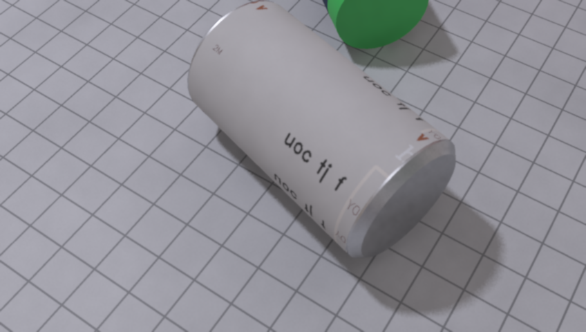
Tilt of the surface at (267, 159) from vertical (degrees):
9°
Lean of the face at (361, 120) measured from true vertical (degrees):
87°
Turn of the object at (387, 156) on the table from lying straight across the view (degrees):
49°
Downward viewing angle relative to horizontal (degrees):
55°
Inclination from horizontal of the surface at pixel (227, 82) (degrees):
52°
